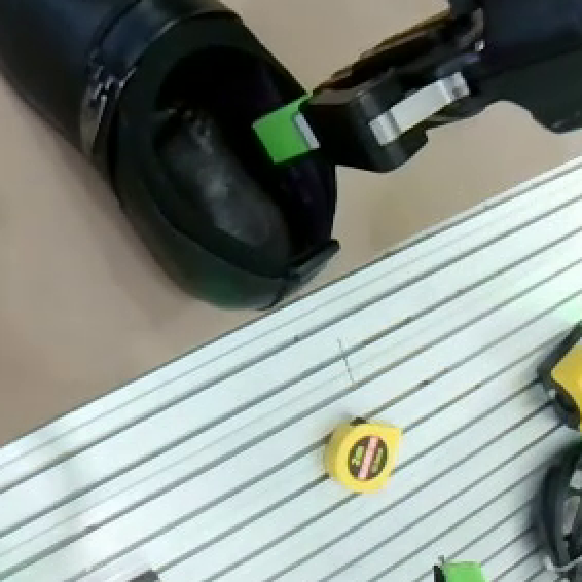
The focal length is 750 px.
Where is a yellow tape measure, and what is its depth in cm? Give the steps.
Pixel: (362, 455)
Opposite edges: (353, 492), (367, 420)
Apparent size = √((367 − 353)² + (492 − 420)²) = 73 px
Actual size ≈ 6.1 cm
Distance = focal length × actual size / apparent size = 750 × 6.1 / 73 = 62.7 cm
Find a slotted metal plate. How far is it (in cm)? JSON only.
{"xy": [383, 402], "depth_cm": 63.0}
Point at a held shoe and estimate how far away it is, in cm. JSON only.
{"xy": [155, 110], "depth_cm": 28.9}
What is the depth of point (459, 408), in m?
0.663
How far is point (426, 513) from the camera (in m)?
0.675
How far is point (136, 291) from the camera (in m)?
0.389
